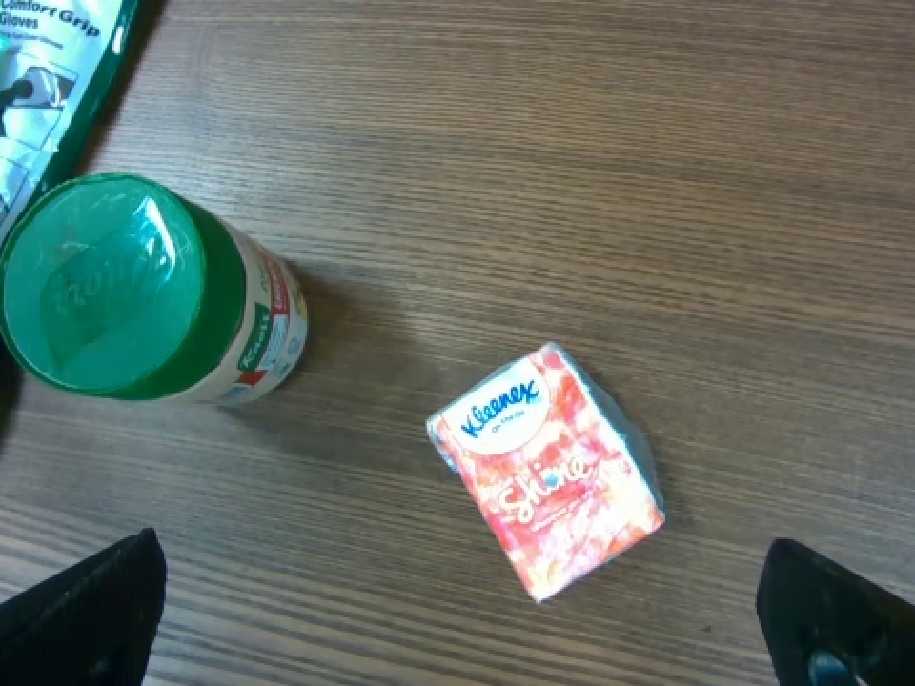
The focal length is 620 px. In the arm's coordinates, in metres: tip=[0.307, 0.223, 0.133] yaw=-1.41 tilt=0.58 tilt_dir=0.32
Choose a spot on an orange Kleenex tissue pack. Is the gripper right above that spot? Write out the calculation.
Orange Kleenex tissue pack: at (536, 439)
Spot straight below the gripper: (496, 495)
Error right in the image ≈ 0.014 m
Error up in the image ≈ 0.019 m
Image right, in the arm's axes = (cos(yaw), sin(yaw)) = (cos(-1.41), sin(-1.41)) = (0.160, -0.987)
Image up, in the arm's axes = (-sin(yaw), cos(yaw)) = (0.987, 0.160)
Move = error right × image right + error up × image up = 0.014 × (0.160, -0.987) + 0.019 × (0.987, 0.160) = (0.021, -0.011) m
Target = tip + move = (0.307, 0.223) + (0.021, -0.011) = (0.328, 0.212) m
Distance to move = √(0.021² + (-0.011)²) = 0.024 m
Lined up (within 0.02 m)? 0.024 ≥ 0.02, so no
